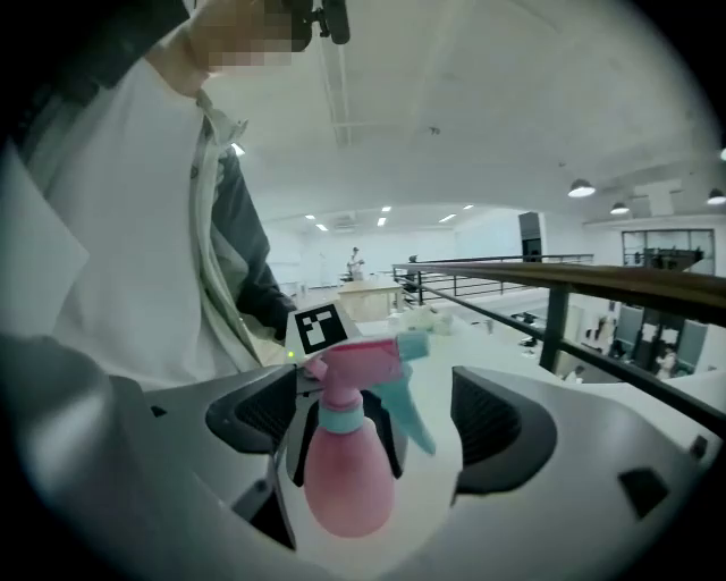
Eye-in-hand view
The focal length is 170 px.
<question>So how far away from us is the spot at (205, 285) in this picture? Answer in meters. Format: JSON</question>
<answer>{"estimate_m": 0.186}</answer>
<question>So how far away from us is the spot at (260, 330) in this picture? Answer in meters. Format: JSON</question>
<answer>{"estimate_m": 0.340}</answer>
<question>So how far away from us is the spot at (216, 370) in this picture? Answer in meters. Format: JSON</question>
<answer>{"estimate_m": 0.171}</answer>
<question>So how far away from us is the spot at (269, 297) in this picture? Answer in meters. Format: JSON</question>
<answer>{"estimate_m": 0.327}</answer>
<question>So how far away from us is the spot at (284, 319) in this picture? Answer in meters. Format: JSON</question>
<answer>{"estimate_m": 0.328}</answer>
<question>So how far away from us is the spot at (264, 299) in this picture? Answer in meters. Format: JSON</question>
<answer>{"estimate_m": 0.323}</answer>
